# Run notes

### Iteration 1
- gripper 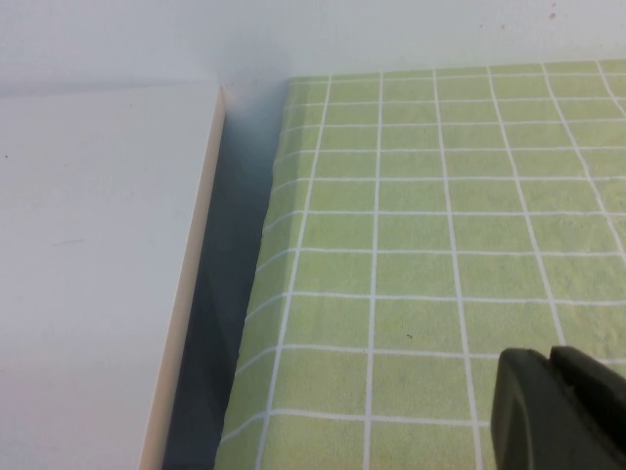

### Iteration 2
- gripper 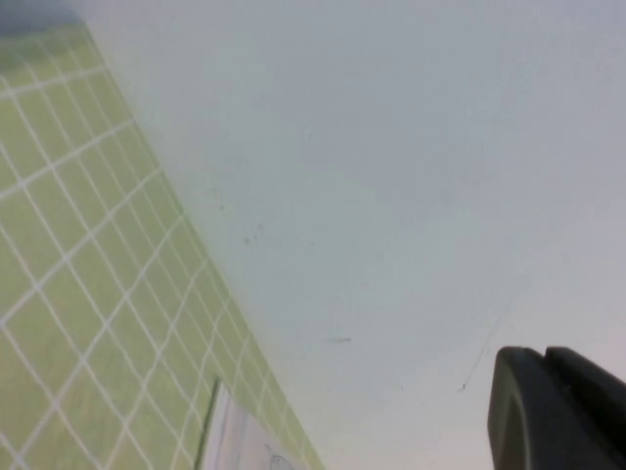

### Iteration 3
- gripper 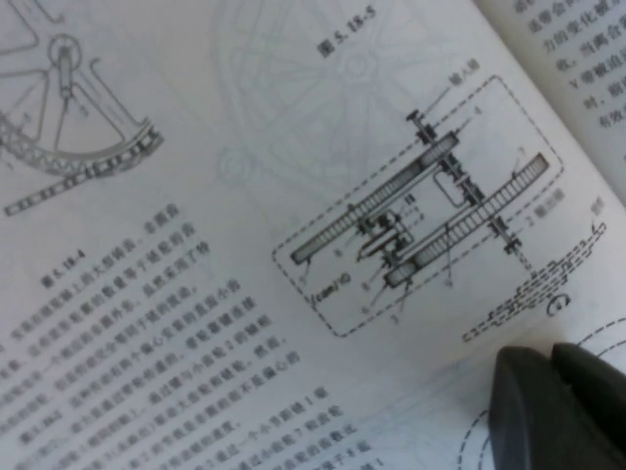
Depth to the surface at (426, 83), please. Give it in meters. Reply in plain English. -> Maybe 0.14 meters.
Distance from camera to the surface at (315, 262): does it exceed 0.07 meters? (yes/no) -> Yes
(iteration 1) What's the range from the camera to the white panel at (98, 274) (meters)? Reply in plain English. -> The depth is 0.38 meters.
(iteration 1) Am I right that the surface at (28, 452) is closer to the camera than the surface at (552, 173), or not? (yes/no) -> Yes
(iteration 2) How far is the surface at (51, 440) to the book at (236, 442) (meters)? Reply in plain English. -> Estimated: 0.22 meters.
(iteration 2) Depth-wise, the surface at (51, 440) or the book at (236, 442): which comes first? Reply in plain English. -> It looks like the surface at (51, 440) is nearer.
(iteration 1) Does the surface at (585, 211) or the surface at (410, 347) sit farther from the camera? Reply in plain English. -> The surface at (585, 211) sits farther back.
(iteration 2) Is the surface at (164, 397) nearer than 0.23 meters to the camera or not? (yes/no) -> No
